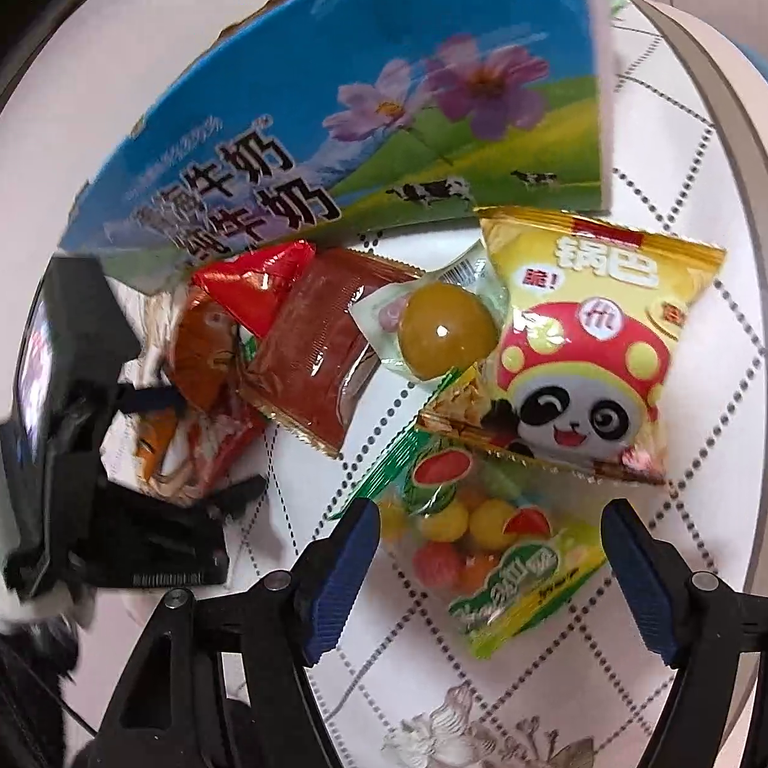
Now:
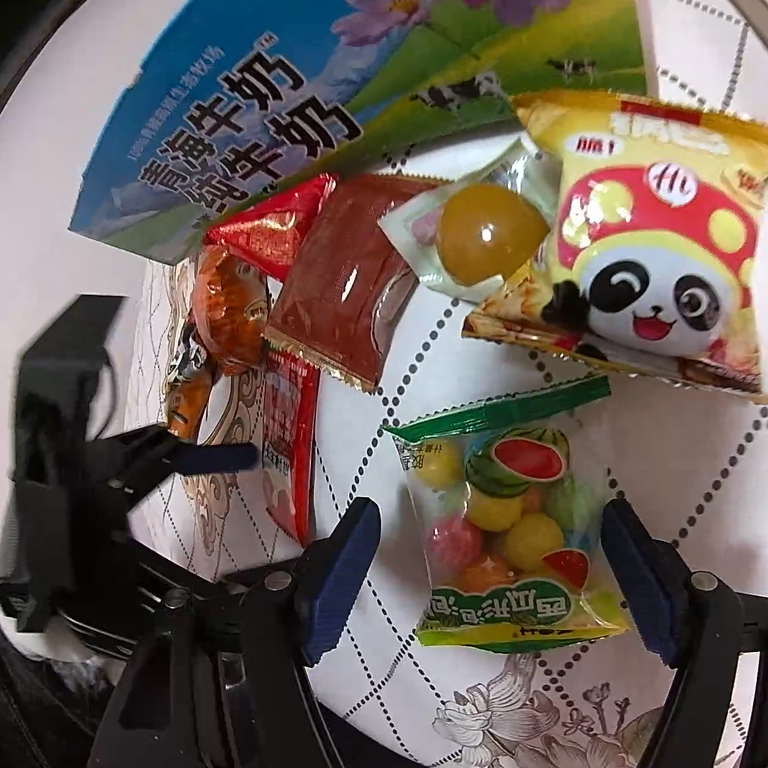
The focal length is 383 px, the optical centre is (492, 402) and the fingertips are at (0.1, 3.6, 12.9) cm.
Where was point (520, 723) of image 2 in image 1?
[462, 749]
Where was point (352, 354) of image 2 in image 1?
[319, 422]
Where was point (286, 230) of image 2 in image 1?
[264, 290]
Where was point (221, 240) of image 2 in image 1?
[203, 286]
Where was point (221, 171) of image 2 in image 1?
[208, 226]
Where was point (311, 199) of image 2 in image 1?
[289, 264]
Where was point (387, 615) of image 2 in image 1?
[341, 651]
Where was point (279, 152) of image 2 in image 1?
[264, 219]
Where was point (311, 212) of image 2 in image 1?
[288, 277]
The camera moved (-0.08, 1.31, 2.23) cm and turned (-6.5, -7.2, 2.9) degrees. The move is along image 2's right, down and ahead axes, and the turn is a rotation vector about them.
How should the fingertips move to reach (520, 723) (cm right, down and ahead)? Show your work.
In image 1: (462, 749)
Lens distortion: too large to triangulate
Estimated depth ≈ 12.3 cm
Right of the camera ≈ 1.2 cm
Down from the camera ≈ 14.1 cm
From the fingertips = (right, down, depth) - fingertips = (1.2, 14.1, 12.3) - (0.1, 3.6, 12.9) = (1.1, 10.5, -0.6) cm
Between the fingers? no
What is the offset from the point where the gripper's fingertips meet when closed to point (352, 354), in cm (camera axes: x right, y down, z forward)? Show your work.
In image 1: (319, 422)
Lens distortion: too large to triangulate
Estimated depth ≈ 14.7 cm
Right of the camera ≈ -5.7 cm
Down from the camera ≈ -1.9 cm
From the fingertips = (right, down, depth) - fingertips = (-5.7, -1.9, 14.7) - (0.1, 3.6, 12.9) = (-5.8, -5.5, 1.8) cm
Between the fingers? no
